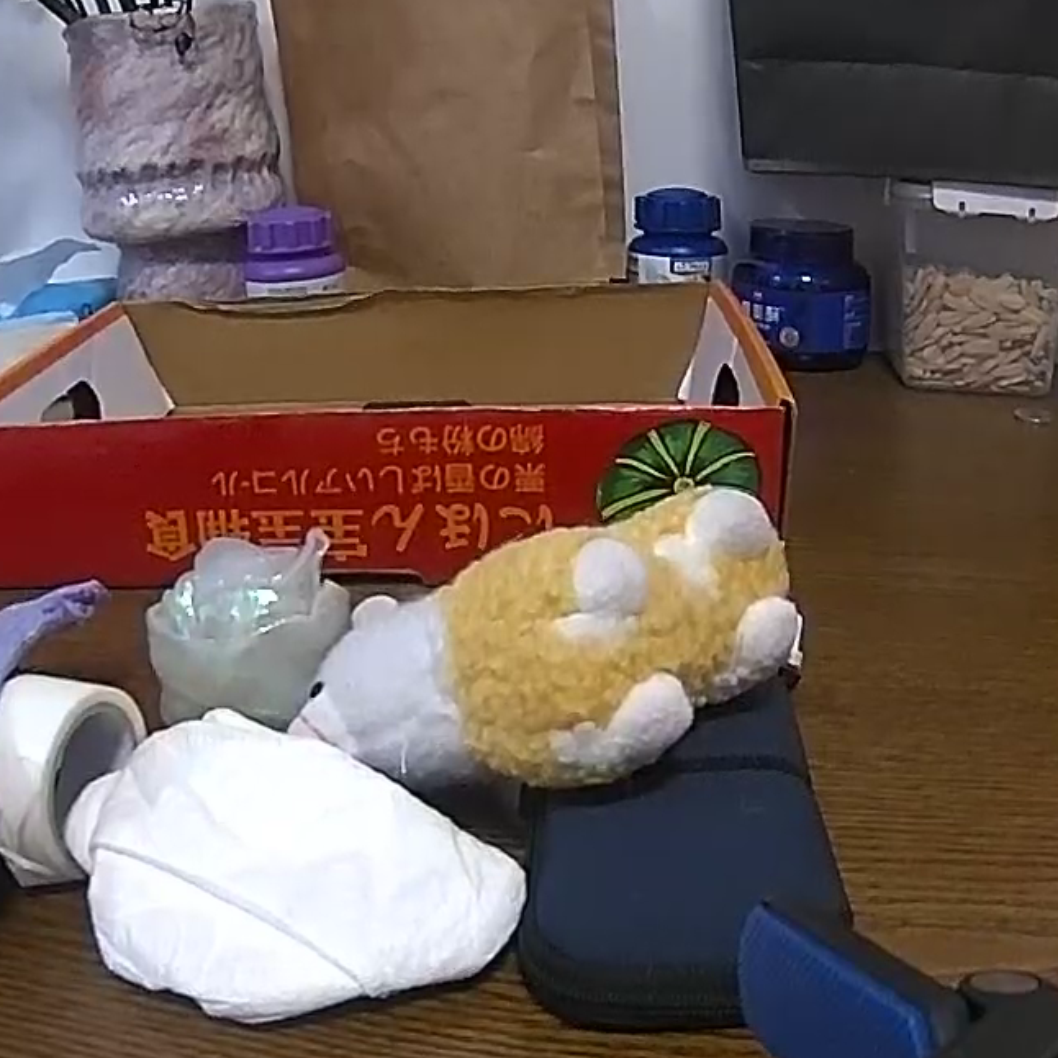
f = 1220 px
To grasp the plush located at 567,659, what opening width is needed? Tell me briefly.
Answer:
Something like 5.6 cm.
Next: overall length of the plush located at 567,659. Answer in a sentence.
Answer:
It's 12.8 cm long.
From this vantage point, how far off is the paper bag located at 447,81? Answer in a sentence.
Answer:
The paper bag located at 447,81 sits about 67.2 cm away.
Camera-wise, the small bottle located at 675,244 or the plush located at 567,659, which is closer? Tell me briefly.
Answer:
The plush, it seems.
